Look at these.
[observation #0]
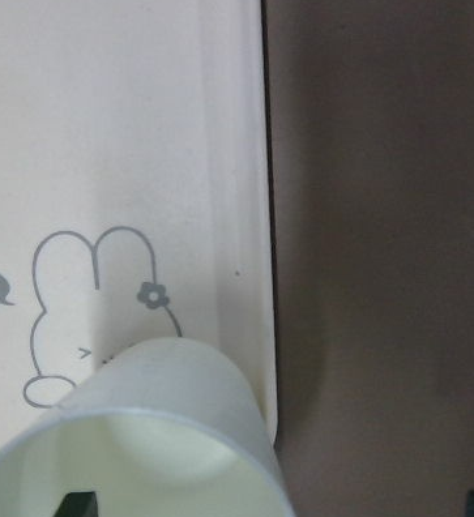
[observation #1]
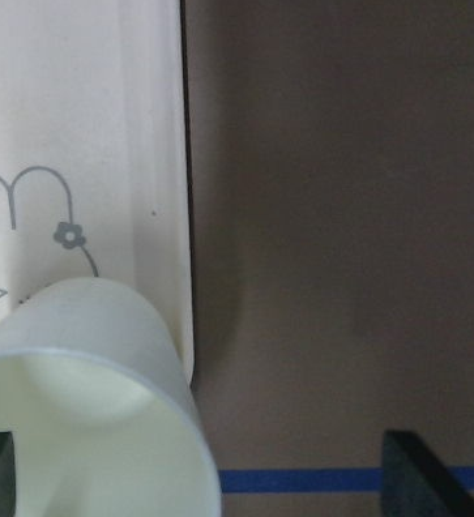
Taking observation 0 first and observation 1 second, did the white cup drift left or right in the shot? left
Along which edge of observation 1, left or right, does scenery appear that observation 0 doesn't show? right
